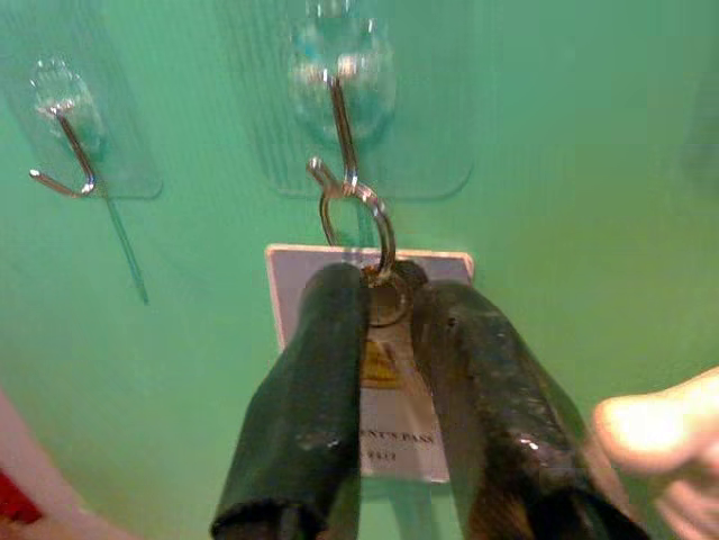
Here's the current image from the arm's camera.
checking depth order, the point at x=157, y=444 or the point at x=58, y=110 nearer the camera? Format: JSON
Answer:
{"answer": "point at x=58, y=110"}
What's the distance to the point at x=20, y=30 from the camera position, in m? Format: JSON
Answer:
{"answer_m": 0.118}
How long would a straight line from the point at x=20, y=30 to the point at x=245, y=335 be, in m? Format: JSON
Answer:
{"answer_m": 0.103}
Quick one: depth of the point at x=688, y=419, in m? Format: JSON
Answer:
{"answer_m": 0.078}
